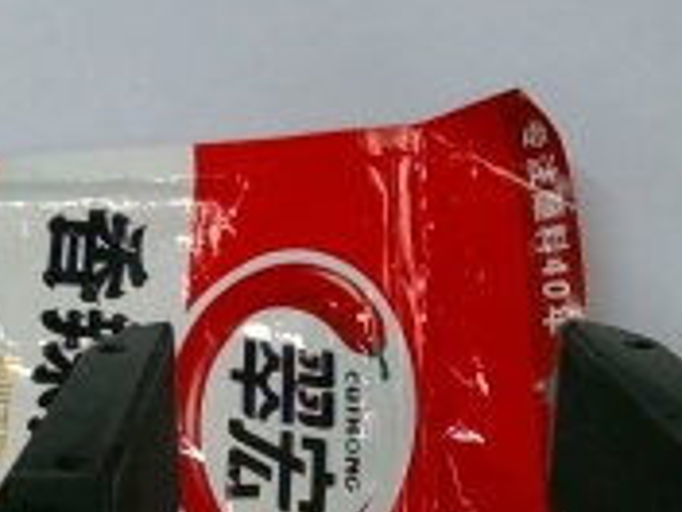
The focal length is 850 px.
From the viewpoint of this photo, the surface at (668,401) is 8 centimeters away.
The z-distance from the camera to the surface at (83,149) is 25 centimeters.
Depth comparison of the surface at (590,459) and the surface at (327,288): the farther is the surface at (327,288).
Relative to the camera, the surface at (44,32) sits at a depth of 27 centimeters.
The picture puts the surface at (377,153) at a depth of 23 centimeters.
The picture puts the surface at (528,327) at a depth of 20 centimeters.
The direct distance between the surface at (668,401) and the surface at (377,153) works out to 15 centimeters.
